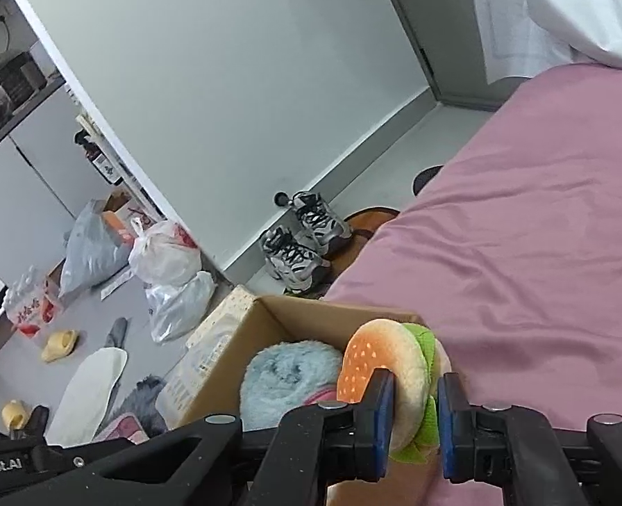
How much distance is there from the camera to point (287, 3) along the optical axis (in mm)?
1353

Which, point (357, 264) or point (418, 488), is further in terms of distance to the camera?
point (357, 264)

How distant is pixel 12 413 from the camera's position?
164.8 centimetres

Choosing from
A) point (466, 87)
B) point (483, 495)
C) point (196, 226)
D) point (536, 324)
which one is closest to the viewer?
point (483, 495)

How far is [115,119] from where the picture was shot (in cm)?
122.6

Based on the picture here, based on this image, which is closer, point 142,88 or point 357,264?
point 357,264

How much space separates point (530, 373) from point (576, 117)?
12.55 inches

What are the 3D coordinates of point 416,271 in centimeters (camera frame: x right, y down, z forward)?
(9.7, 1.7, 47.0)

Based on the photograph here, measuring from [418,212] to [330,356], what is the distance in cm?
22.4

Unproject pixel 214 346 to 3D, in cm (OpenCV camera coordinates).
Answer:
(-24.7, 22.9, 127.1)

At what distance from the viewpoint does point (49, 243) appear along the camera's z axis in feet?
7.640

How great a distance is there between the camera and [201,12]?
1245 millimetres

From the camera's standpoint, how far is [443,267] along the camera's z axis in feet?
1.488

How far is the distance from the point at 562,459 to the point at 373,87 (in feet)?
5.295

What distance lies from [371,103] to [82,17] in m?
0.918

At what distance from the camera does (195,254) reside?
147.1 centimetres

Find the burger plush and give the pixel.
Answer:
(393, 380)

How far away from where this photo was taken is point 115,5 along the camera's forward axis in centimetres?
112.9
